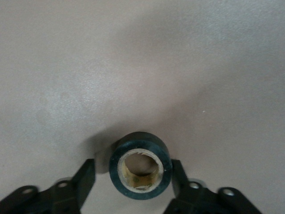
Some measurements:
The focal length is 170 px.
Q: Compute the depth of the spot at pixel (174,150) in camera coordinates. A rough figure will do. Use a full sentence.
A: The photo places the spot at pixel (174,150) at a depth of 15 centimeters.
Q: Give me the direct distance from the spot at pixel (2,66) to the spot at pixel (174,150). A rough figure will do. Use a full sentence.
A: Measured point to point, the spot at pixel (2,66) and the spot at pixel (174,150) are 16 centimeters apart.
Q: distance from camera to the spot at pixel (194,196)? A rough figure will do. Use a full sentence.
A: The distance from the camera to the spot at pixel (194,196) is 10 centimeters.
Q: Between the spot at pixel (4,99) and the spot at pixel (170,108), what's the distance? A rough figure will do. Use a full sentence.
A: The vector from the spot at pixel (4,99) to the spot at pixel (170,108) has a length of 14 centimeters.
Q: Give the 3D distance separating the spot at pixel (194,196) and the spot at pixel (141,101). A rough figure will do. Use a full sentence.
A: In the real scene, the spot at pixel (194,196) and the spot at pixel (141,101) are separated by 8 centimeters, point to point.
Q: Need depth of the spot at pixel (2,66) from the camera. A rough figure will do. Use a full sentence.
A: The camera sees the spot at pixel (2,66) at a depth of 14 centimeters.
Q: From where this photo was taken, how far away is the spot at pixel (170,108)? A rough figure will do. Use a full sentence.
A: The spot at pixel (170,108) appears at a camera distance of 14 centimeters.
Q: Estimate the camera's range to the spot at pixel (153,110). A rough figure will do. Use a full sentence.
A: From where the picture was taken, the spot at pixel (153,110) is about 14 centimeters away.
